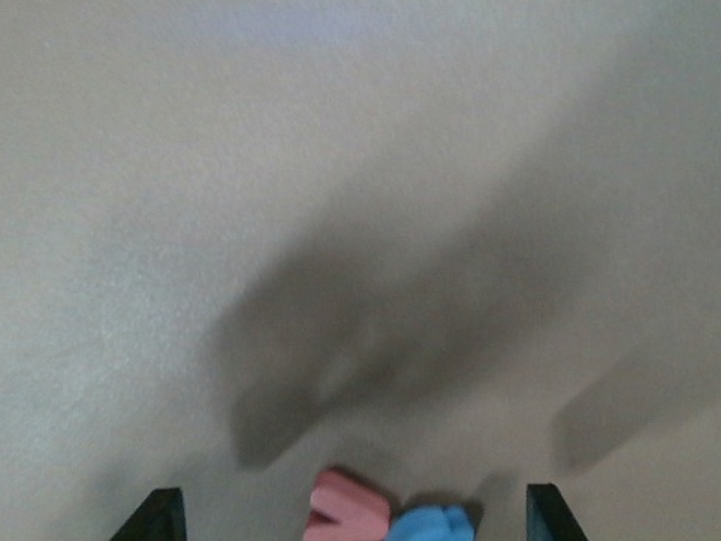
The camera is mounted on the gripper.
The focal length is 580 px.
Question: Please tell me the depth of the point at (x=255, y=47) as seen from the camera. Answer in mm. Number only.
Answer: 139

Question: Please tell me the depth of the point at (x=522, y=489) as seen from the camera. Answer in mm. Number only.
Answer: 164

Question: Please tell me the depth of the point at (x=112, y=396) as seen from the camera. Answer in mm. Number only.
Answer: 169

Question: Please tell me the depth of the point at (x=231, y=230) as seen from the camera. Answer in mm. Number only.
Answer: 152

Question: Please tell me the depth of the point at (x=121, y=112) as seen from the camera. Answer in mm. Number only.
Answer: 146

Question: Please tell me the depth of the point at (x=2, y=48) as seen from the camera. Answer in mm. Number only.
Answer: 145

